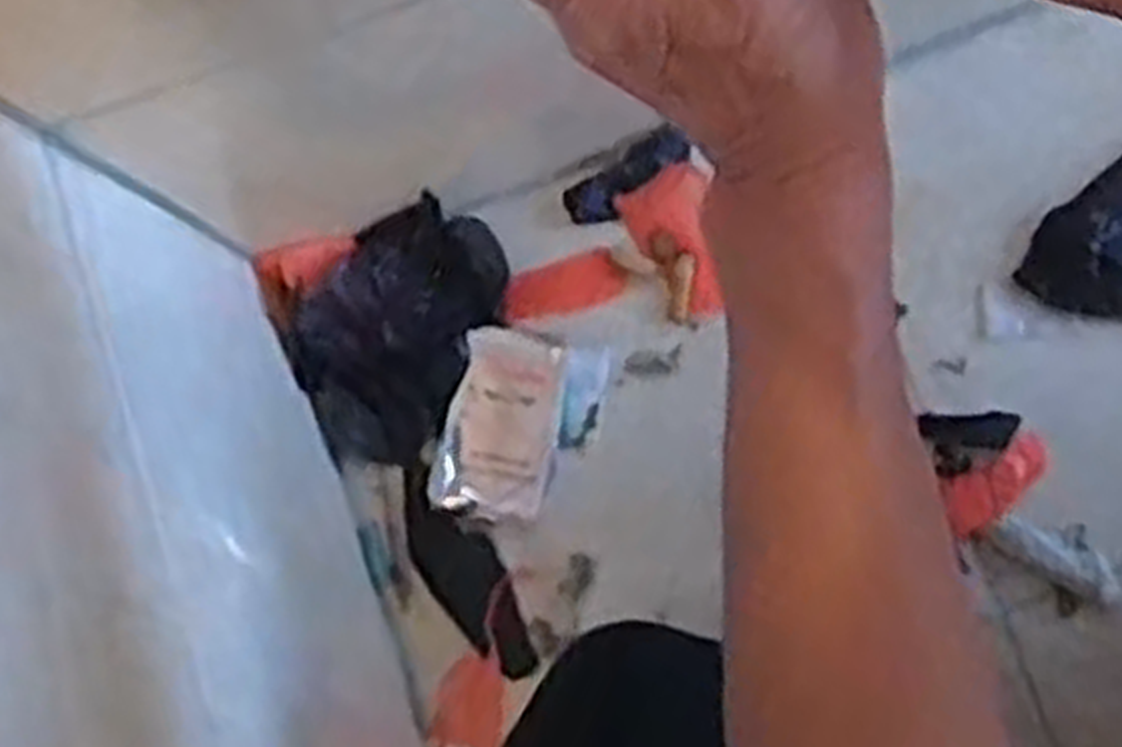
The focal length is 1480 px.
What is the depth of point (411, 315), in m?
0.768
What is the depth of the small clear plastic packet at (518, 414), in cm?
78.6
